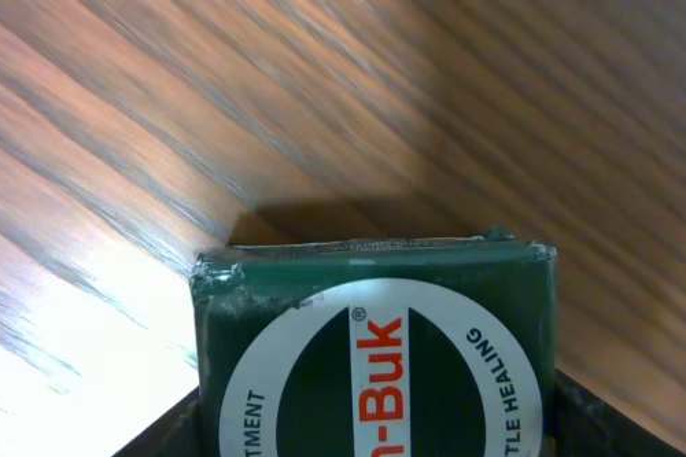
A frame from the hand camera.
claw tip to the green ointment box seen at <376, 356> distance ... 1 in.
